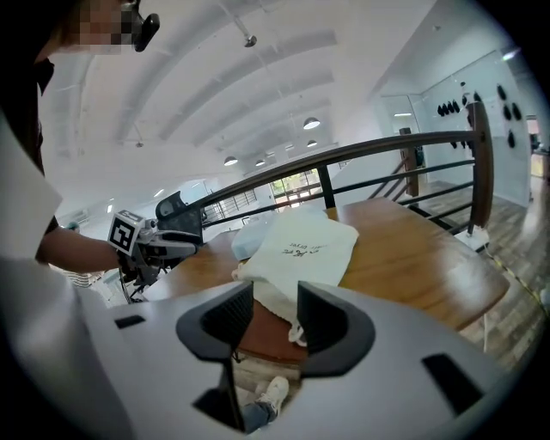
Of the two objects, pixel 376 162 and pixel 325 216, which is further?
pixel 376 162

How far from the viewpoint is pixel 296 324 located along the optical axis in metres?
0.15

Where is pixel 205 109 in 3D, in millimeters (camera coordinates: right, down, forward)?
(-1986, -3122, 2851)

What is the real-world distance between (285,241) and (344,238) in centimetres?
15.2

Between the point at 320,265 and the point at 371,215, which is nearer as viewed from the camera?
the point at 320,265

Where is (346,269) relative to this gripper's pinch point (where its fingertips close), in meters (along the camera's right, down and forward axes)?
(0.155, 0.054, 0.129)

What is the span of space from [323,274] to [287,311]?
8.9 centimetres

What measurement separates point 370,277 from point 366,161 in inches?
92.03

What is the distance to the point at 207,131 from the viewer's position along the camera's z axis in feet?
12.53

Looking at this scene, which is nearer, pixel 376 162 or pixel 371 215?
pixel 371 215

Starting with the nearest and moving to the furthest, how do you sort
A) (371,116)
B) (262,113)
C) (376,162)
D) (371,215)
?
(371,215), (376,162), (371,116), (262,113)

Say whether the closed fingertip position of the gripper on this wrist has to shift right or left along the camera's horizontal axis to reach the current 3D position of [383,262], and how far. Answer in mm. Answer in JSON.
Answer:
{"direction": "right", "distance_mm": 226}

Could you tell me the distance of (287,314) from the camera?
0.18 m

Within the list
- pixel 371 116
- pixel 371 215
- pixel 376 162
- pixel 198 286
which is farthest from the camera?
pixel 371 116

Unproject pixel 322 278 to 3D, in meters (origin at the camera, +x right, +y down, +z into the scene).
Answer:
(0.085, 0.107, 0.209)

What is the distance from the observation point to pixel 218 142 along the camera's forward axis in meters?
4.70

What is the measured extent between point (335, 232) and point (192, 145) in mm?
5925

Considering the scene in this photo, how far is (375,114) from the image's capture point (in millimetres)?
2089

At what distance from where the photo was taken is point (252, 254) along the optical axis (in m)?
0.41

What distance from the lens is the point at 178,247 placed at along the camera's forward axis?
22.3 centimetres

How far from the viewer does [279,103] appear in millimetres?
3514

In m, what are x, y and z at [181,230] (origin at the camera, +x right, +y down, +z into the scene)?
(-0.736, 0.108, 0.901)

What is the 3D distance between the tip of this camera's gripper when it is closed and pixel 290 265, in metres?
0.17

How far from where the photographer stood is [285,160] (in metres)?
6.37

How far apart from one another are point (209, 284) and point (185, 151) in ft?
18.16

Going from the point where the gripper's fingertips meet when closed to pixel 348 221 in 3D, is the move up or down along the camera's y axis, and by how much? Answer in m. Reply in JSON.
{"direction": "up", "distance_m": 0.038}

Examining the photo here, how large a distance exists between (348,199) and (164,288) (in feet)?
8.01
